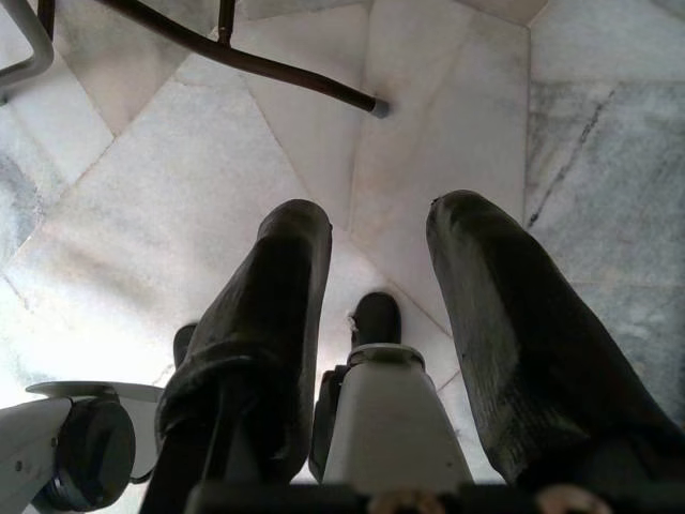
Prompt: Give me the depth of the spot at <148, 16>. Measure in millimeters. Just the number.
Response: 453

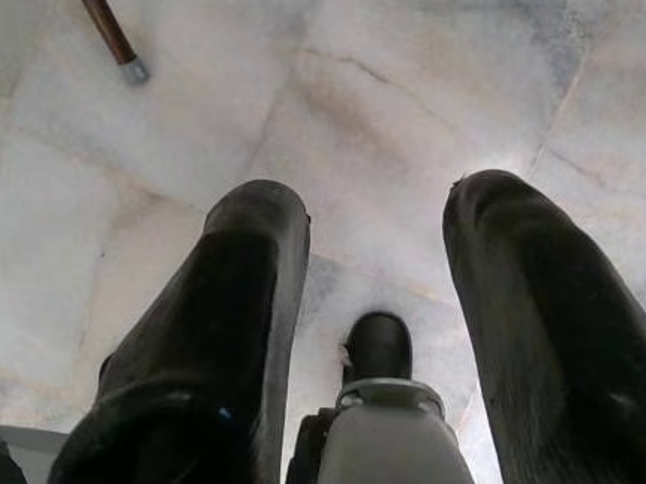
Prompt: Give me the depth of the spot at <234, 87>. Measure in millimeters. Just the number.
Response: 667

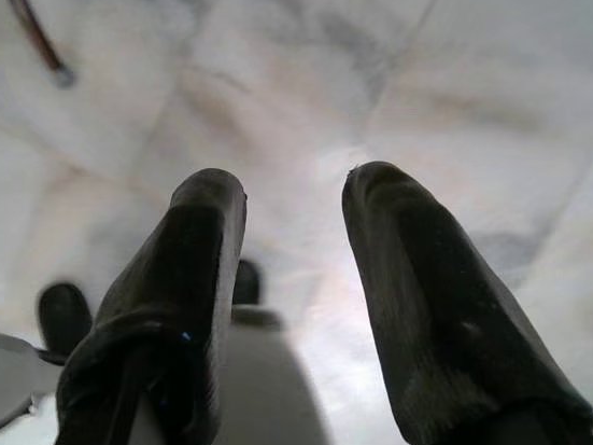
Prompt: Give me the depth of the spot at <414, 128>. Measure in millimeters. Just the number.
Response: 658

